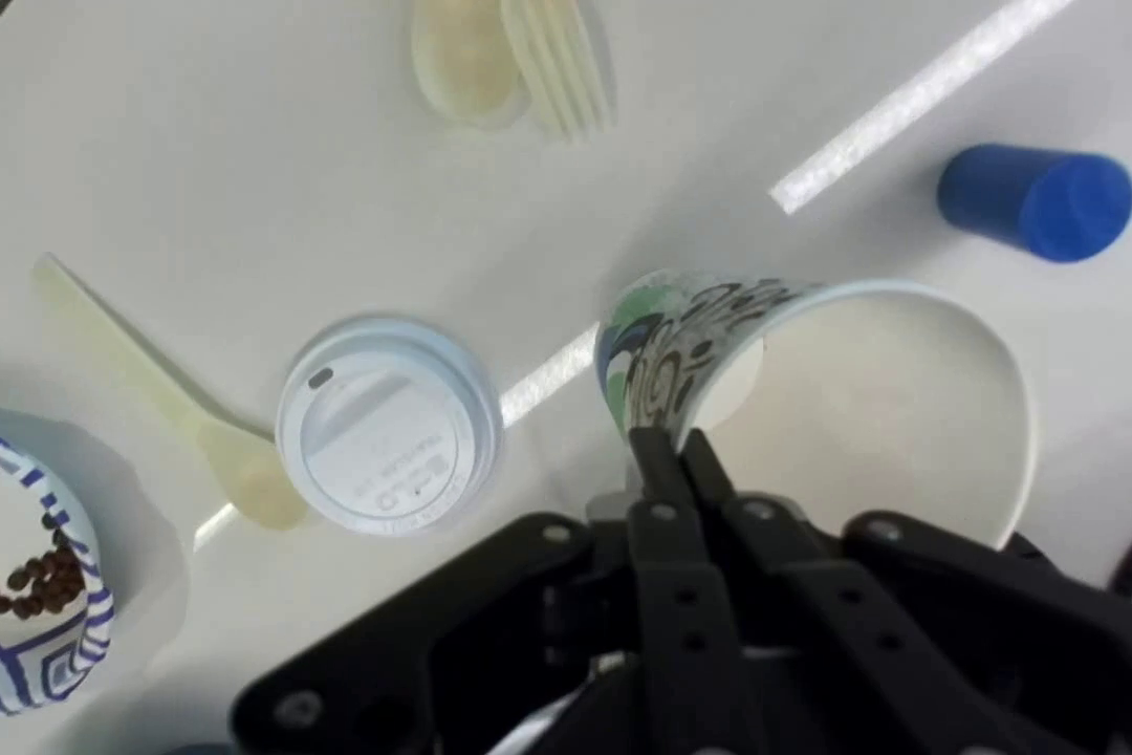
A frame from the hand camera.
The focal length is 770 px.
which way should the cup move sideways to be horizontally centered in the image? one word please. left
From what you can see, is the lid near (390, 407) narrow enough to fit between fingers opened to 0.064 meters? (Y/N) N
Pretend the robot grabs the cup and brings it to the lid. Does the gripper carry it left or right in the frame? left
